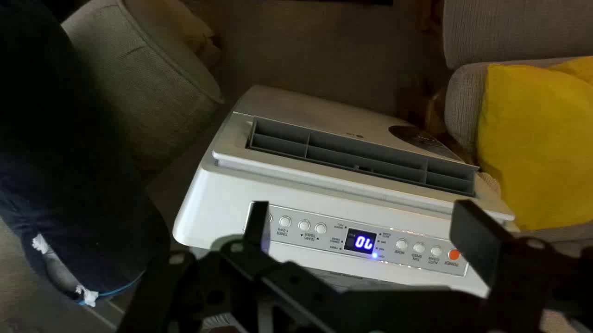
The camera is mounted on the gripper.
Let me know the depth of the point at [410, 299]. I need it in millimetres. 93 millimetres or so.
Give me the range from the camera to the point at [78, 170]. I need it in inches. 16.7 inches from the camera.
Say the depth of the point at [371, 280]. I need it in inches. About 18.6 inches.
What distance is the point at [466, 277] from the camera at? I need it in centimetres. About 48.0 centimetres from the camera.
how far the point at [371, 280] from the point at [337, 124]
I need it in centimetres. Looks like 30.3 centimetres.
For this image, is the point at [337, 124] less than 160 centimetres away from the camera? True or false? True
